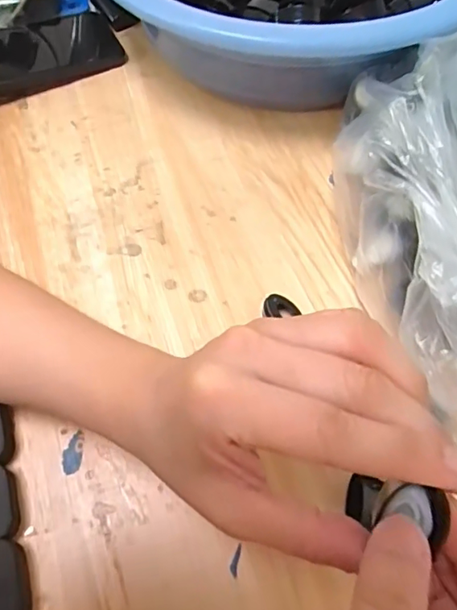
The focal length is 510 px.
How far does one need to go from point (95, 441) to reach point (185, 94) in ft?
0.99

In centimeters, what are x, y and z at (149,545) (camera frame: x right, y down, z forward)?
(-4.3, 12.5, 28.7)

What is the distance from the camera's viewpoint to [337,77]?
386 mm

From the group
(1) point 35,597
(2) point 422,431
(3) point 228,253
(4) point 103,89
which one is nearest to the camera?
(2) point 422,431

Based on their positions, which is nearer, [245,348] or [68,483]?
[245,348]

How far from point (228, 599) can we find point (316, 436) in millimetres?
156

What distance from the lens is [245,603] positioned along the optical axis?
0.28m

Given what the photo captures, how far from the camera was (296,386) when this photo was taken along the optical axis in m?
0.18

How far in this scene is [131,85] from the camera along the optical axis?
450mm

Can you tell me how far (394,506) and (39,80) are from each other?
1.410 feet

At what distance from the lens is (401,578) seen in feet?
0.52

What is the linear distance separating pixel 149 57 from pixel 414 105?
0.29m

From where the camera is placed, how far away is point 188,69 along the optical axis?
1.425 ft

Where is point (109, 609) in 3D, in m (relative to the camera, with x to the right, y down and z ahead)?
(-0.061, 0.151, 0.277)

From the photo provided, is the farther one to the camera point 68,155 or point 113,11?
point 113,11

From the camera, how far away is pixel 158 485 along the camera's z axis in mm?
300

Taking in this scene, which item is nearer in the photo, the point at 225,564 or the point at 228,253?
the point at 225,564

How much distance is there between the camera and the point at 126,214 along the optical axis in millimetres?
381

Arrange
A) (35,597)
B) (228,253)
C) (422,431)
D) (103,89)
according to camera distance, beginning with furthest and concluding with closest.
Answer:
(103,89), (228,253), (35,597), (422,431)

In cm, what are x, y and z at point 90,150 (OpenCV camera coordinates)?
(-11.4, -12.8, 40.5)

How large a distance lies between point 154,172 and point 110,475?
0.23 m

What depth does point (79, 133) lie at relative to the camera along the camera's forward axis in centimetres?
41.5

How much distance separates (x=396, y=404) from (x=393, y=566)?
4.5 cm
